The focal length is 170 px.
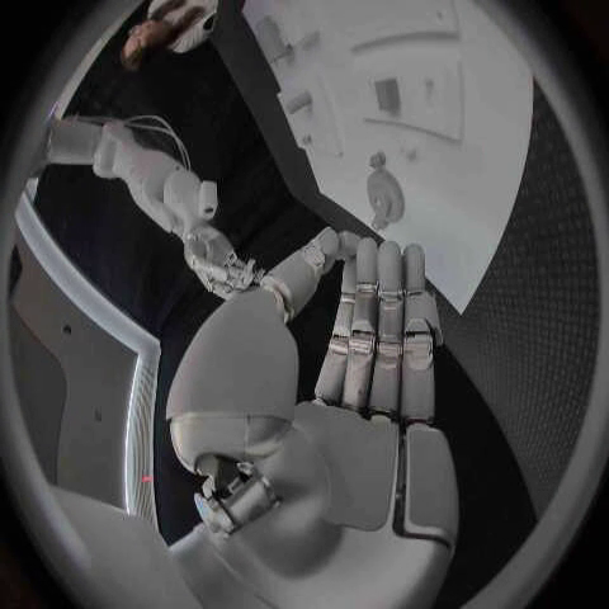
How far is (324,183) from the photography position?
1.149 ft

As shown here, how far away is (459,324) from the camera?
0.185 m

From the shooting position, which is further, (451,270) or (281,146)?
(281,146)

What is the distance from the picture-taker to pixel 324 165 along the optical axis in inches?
11.68

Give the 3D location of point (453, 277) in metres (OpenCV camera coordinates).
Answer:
(0.176, -0.027, 0.158)

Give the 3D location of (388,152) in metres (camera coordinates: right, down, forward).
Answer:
(0.091, -0.134, 0.147)

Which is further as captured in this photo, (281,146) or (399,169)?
(281,146)

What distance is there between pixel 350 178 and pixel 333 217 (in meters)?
0.190

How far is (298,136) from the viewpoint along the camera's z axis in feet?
0.888

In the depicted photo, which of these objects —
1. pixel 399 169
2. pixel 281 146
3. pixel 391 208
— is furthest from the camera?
pixel 281 146

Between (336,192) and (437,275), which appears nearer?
(437,275)

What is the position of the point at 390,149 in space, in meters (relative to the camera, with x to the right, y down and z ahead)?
(0.091, -0.135, 0.143)

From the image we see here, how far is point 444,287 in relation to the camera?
0.597ft

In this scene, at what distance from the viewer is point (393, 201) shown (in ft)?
0.574

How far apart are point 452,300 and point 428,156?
0.148 metres

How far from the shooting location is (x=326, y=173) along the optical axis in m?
0.308

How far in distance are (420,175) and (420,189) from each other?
1.4cm

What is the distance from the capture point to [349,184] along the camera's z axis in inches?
10.31

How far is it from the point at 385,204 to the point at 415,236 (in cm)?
5.3

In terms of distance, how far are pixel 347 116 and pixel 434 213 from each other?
0.458 feet

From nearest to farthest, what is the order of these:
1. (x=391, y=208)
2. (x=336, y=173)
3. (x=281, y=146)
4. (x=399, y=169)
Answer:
(x=399, y=169) < (x=391, y=208) < (x=336, y=173) < (x=281, y=146)

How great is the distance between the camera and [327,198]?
1.294 feet

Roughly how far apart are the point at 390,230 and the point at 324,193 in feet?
0.710
